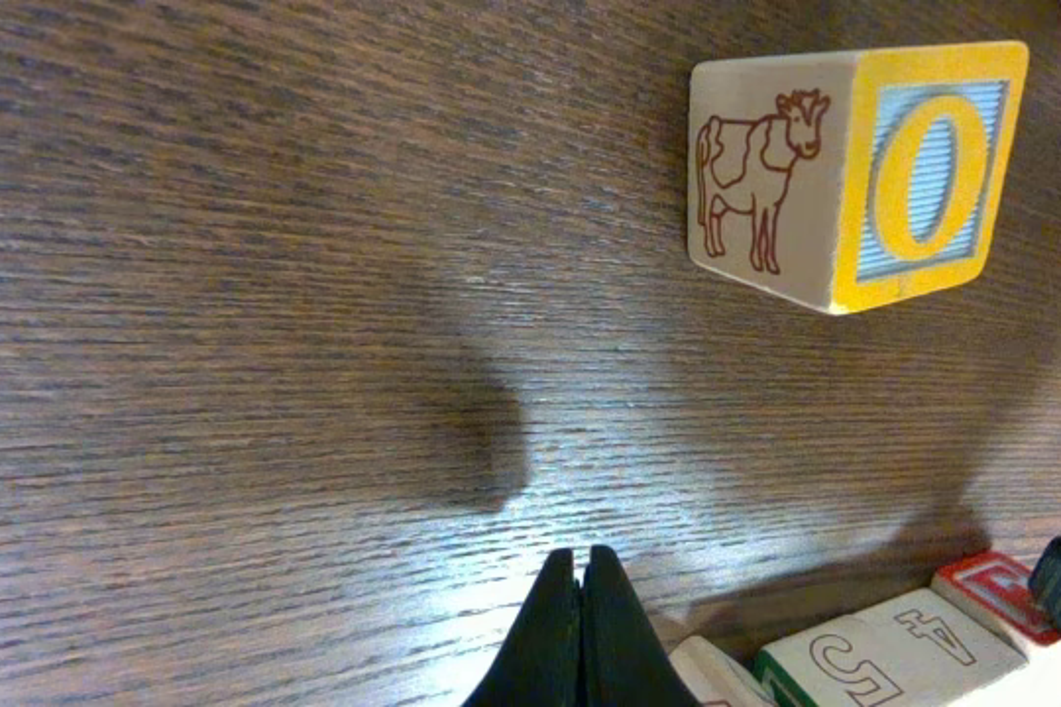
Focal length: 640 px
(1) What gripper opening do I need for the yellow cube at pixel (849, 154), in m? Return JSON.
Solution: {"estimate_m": 0.042}
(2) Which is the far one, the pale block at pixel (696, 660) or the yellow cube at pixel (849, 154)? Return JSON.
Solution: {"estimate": "pale block"}
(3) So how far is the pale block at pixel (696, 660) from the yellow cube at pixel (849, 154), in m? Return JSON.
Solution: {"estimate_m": 0.106}
